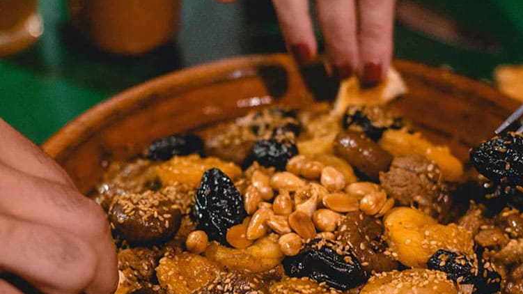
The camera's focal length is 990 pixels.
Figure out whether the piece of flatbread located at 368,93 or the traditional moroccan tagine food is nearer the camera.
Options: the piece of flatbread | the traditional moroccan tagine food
the traditional moroccan tagine food
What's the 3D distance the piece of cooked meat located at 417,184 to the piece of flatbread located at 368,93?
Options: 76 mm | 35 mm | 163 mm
76 mm
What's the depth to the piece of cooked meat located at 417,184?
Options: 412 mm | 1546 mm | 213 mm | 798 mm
412 mm
